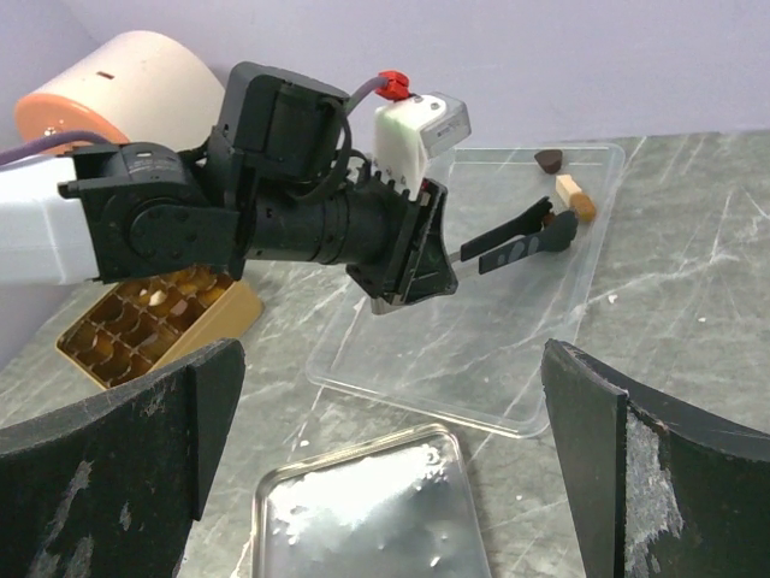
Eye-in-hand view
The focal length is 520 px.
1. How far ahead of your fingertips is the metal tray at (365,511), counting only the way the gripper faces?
Estimated 51 millimetres.
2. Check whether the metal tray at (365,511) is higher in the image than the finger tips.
No.
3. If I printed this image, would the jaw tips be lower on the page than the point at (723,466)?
No.
